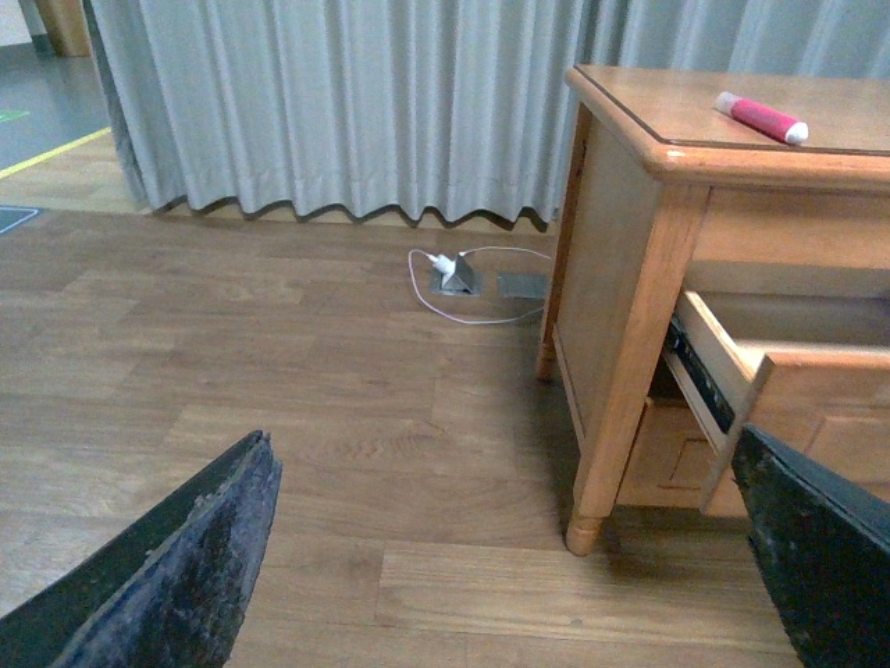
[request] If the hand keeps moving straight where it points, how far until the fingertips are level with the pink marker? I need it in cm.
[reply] 34.4
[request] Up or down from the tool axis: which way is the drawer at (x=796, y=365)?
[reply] down
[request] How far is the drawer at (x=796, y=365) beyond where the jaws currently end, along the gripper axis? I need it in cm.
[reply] 20.2
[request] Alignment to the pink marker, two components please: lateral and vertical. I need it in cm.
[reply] 23.5 right, 0.6 up
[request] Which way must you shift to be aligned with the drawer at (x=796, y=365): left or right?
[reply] right
